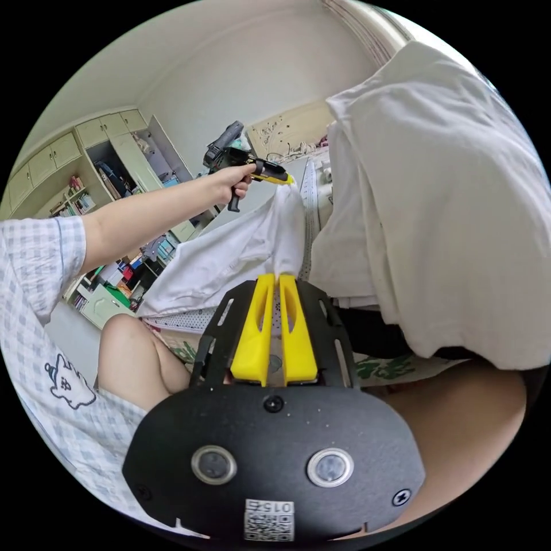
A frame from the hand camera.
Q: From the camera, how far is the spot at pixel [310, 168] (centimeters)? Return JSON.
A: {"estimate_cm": 83.4}
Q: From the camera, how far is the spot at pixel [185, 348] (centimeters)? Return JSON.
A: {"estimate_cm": 35.1}
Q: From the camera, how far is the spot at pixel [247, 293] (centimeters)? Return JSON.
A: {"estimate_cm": 9.9}
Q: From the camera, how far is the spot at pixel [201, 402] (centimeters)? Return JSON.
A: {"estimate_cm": 4.3}
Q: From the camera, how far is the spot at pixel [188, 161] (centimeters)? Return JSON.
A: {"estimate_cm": 210.8}
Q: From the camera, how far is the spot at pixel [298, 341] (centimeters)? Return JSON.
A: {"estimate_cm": 7.1}
